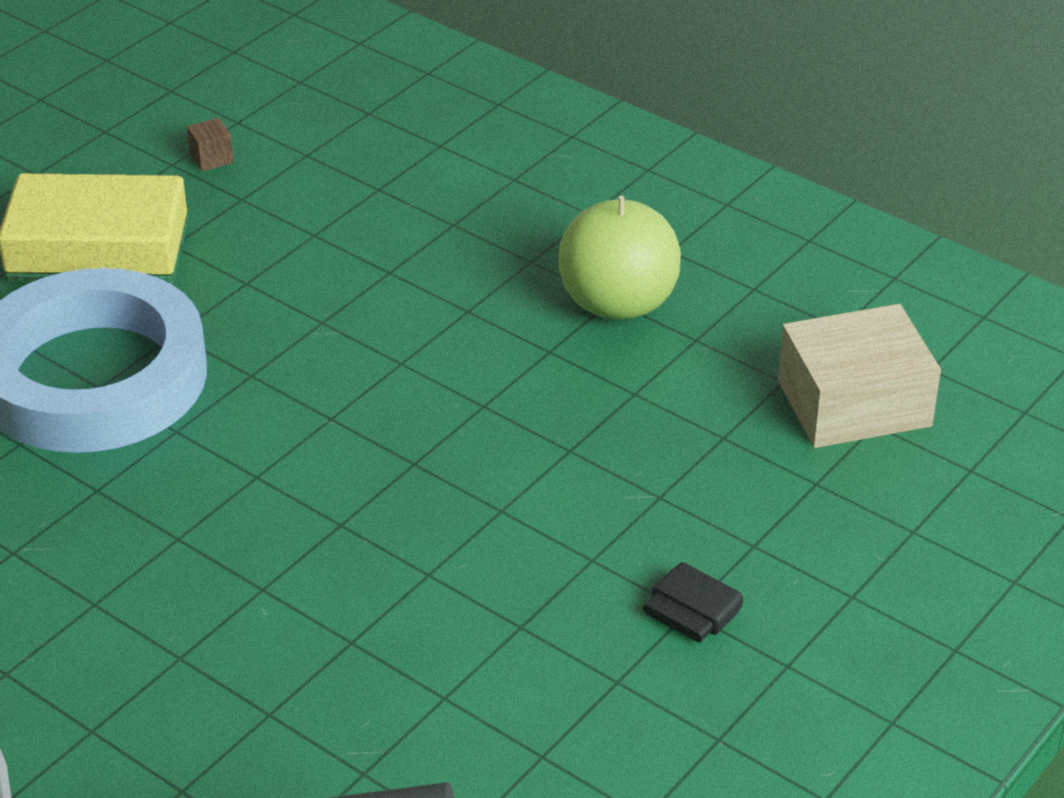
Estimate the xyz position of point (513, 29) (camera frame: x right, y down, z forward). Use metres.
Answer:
(-0.012, -0.253, 1.598)

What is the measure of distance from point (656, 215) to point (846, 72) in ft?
1.07

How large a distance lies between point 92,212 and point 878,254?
0.41 meters

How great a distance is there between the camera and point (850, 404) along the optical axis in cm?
109.0

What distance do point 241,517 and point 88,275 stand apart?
6.89 inches

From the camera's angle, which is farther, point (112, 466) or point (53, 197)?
point (53, 197)

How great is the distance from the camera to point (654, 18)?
1510 mm

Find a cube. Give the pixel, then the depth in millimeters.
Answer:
(210,144), 1263 millimeters

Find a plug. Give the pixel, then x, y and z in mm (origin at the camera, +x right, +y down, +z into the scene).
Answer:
[692, 602], at (70, 88, 1010)

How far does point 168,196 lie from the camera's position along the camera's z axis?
1203 mm

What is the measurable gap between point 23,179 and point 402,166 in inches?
8.01

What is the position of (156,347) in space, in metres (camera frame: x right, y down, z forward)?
(-0.186, -0.026, 1.158)

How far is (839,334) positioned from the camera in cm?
111.0

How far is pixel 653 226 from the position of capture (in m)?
1.15

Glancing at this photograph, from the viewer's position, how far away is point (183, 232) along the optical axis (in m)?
1.22

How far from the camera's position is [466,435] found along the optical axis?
1108 millimetres

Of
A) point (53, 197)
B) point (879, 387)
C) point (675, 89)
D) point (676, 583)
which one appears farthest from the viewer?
point (675, 89)

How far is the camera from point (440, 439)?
3.630ft
